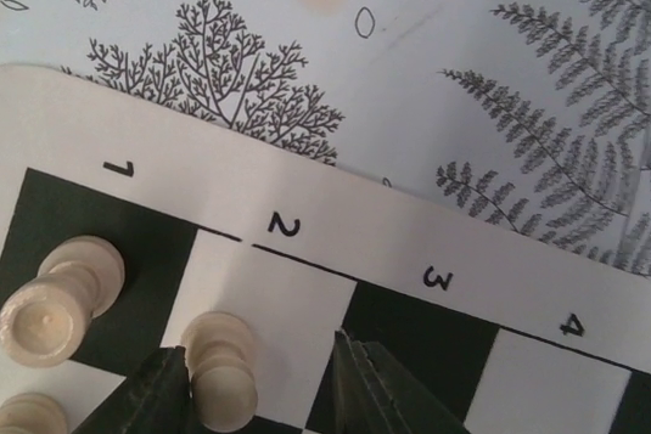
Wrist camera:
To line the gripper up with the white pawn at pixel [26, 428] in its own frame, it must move 0.6 inches down.
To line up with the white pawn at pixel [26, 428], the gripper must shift left.
